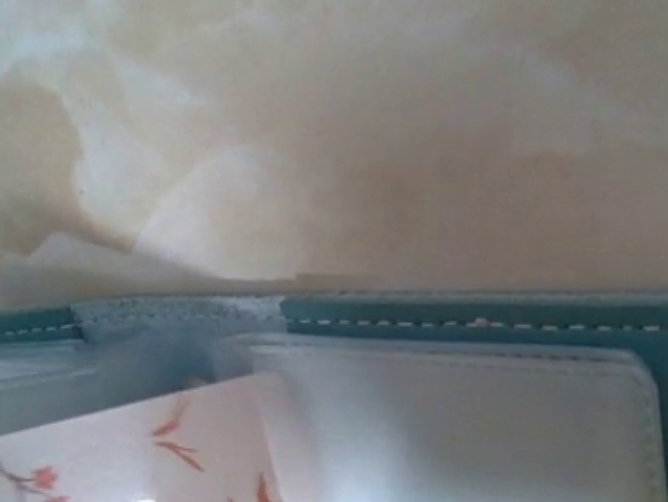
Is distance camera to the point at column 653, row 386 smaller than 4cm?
No
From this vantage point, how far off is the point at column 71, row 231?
Close to 12.5cm.
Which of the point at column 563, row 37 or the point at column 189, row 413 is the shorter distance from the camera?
The point at column 563, row 37 sits closer.
